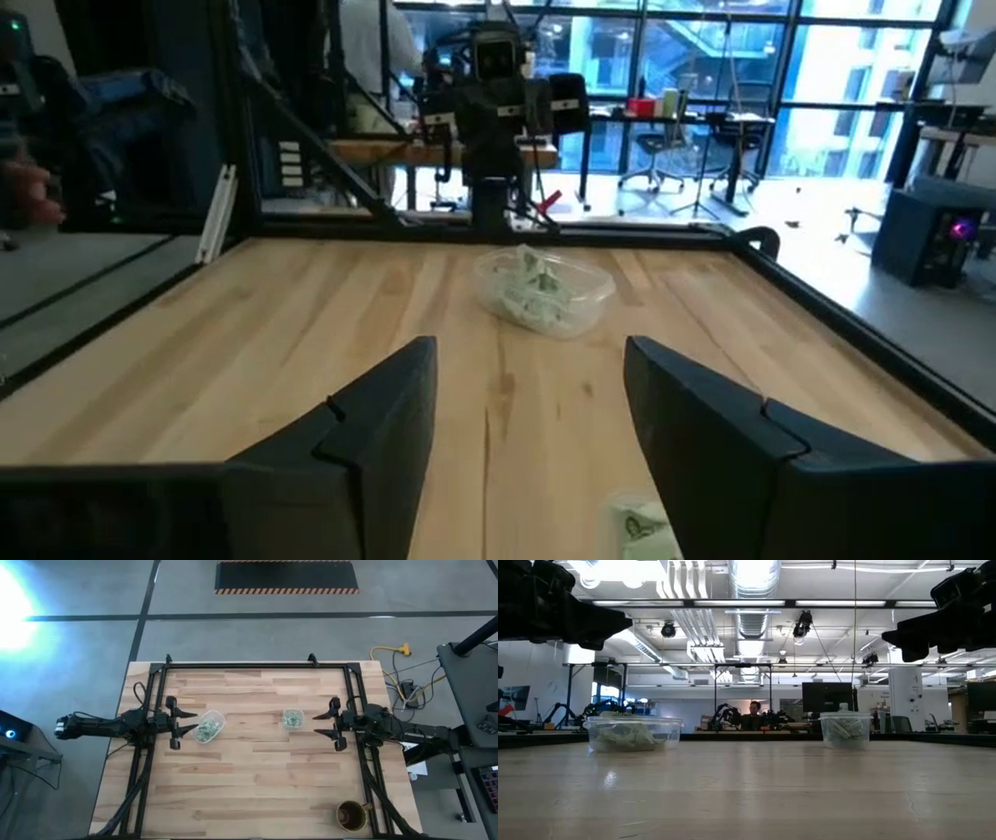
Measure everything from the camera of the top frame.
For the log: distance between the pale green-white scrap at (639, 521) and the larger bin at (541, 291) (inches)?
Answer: 10.4 inches
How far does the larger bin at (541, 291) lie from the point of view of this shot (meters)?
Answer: 0.519 meters
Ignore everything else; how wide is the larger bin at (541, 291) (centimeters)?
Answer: 14.0 centimeters
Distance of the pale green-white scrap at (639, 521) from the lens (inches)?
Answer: 11.3 inches
